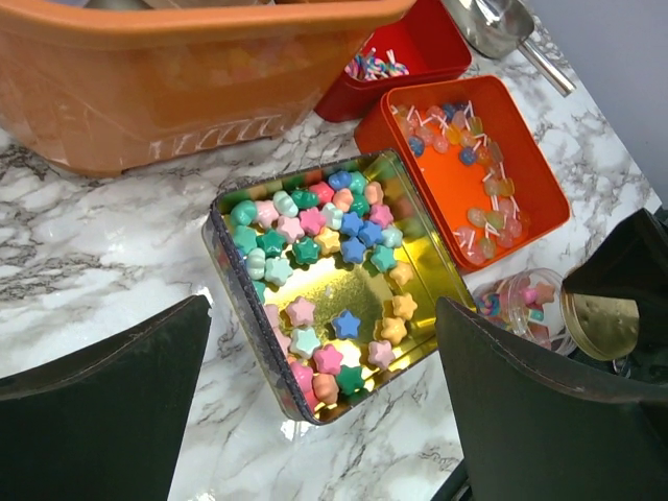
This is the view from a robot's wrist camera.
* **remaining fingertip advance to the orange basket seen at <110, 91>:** 103 millimeters
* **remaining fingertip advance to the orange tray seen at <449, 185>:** 266 millimeters
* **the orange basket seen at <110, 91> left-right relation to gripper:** Left
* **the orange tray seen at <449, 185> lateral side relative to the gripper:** Right
